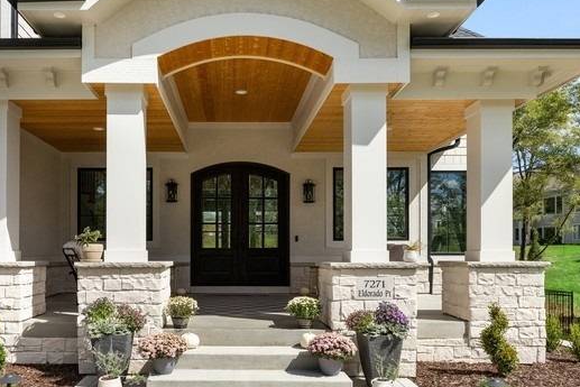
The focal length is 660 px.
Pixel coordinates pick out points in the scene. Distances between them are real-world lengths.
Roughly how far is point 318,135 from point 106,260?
5.35 m

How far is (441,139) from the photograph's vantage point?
42.5 ft

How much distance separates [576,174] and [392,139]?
10425 mm

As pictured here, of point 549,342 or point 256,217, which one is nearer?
point 549,342

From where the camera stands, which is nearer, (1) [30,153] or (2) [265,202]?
(1) [30,153]

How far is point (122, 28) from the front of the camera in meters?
8.13

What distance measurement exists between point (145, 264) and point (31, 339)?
1946 millimetres

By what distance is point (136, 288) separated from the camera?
804 cm

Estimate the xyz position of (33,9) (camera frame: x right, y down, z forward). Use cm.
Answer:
(-309, -221, 761)

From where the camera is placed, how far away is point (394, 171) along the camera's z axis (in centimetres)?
1456

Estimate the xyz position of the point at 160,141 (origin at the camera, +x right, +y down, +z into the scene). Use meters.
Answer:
(-2.50, -1.00, 12.65)

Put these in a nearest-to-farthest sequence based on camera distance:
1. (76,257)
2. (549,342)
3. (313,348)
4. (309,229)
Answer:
(313,348) → (549,342) → (76,257) → (309,229)

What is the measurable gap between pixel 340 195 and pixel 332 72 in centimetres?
613

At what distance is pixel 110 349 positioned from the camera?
24.3ft

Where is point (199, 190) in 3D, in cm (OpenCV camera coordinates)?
(-194, -7, 1403)

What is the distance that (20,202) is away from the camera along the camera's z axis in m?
11.1

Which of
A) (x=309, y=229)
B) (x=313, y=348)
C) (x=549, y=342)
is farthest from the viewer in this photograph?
(x=309, y=229)

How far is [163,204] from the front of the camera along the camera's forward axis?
1382 cm

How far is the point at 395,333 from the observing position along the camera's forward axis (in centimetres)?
769

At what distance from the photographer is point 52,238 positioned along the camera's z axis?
13.1 m

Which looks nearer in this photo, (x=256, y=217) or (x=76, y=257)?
(x=76, y=257)

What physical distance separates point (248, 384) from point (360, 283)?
1.92 meters

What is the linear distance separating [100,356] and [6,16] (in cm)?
607
